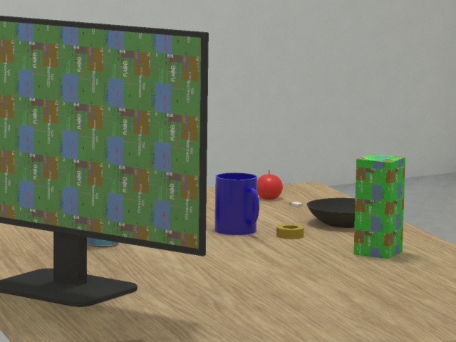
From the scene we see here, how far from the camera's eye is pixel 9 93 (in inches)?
122.74

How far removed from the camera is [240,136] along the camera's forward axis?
23.693 feet

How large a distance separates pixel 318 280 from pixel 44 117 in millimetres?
575

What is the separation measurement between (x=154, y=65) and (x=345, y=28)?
14.956 ft

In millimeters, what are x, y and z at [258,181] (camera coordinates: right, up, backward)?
(69, -23, -3947)

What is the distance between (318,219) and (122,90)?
32.84 inches

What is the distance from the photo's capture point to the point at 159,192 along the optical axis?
2963 mm

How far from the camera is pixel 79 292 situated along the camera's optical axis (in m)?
3.06

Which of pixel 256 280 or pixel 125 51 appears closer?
pixel 125 51

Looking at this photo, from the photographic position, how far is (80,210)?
10.050 ft

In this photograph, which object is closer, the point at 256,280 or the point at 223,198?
the point at 256,280

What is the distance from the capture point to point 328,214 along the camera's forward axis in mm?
3639

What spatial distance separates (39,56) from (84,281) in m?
0.40

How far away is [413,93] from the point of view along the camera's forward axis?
7.68 meters

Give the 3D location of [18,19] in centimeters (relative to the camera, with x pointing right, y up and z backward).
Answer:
(-36.2, 26.2, -308.4)

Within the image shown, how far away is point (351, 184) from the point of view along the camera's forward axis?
297.61 inches

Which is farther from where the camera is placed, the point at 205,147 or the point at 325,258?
the point at 325,258
